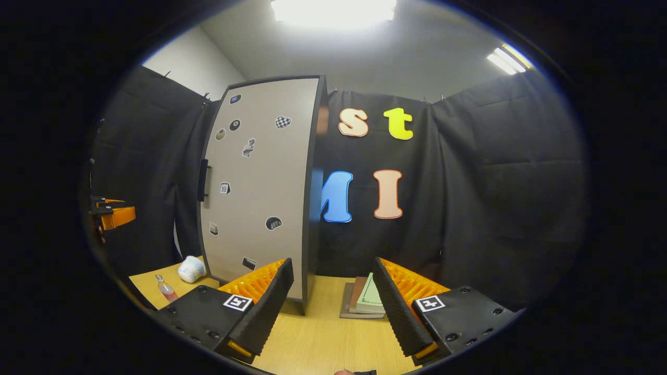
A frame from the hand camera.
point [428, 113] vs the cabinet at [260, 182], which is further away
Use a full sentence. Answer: Seen from the camera, of point [428, 113] and the cabinet at [260, 182] the further one is point [428, 113].
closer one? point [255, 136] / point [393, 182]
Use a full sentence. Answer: Out of point [255, 136] and point [393, 182], closest to the camera is point [255, 136].
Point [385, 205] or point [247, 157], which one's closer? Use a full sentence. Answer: Point [247, 157] and point [385, 205] differ in depth, and the closer of them is point [247, 157].
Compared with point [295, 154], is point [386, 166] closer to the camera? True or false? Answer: False.
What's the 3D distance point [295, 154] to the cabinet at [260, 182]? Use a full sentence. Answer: The vector from point [295, 154] to the cabinet at [260, 182] has a length of 13.2 cm.
